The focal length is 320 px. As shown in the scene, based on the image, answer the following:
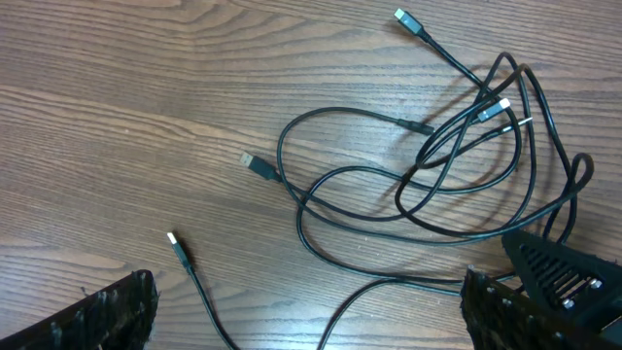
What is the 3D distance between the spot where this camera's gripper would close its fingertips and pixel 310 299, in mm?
248

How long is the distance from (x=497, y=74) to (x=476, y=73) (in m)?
0.020

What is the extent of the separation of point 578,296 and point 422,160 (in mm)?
156

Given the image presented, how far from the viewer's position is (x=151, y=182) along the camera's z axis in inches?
12.95

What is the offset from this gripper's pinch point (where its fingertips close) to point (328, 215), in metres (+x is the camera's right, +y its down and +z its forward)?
(0.018, 0.006, 0.225)

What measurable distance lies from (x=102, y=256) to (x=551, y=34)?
0.508 meters

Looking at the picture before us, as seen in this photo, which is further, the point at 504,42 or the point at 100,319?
the point at 504,42

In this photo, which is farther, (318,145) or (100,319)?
(318,145)

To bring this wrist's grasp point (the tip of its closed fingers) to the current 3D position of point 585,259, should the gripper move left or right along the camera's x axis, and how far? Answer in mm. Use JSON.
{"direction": "right", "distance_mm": 187}

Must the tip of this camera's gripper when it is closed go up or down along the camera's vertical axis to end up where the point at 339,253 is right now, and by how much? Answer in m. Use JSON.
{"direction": "down", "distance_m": 0.045}

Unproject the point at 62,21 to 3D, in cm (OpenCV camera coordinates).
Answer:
(-26.1, -16.1, 32.8)

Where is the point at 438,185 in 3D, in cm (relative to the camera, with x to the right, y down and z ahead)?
(12.2, 0.9, 30.4)

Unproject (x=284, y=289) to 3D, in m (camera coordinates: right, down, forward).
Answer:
(-0.029, 0.117, 0.326)

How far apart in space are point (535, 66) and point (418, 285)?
0.243m

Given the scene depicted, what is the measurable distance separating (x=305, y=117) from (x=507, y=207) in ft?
0.721

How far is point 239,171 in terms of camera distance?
12.73 inches

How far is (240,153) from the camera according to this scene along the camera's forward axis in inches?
12.70

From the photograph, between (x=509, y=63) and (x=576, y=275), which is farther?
(x=509, y=63)

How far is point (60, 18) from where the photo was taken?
1.075ft

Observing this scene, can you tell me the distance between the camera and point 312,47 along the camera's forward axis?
314mm

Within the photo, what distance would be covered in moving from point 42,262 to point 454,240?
1.434 ft

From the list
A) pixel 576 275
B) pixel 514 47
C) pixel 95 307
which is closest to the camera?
pixel 95 307

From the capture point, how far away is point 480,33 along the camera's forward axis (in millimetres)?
305

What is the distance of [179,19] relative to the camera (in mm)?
321

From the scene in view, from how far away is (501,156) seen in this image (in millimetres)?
308

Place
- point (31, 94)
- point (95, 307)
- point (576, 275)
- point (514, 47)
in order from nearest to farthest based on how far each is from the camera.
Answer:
point (95, 307)
point (576, 275)
point (514, 47)
point (31, 94)

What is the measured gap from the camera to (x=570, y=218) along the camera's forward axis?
0.304 metres
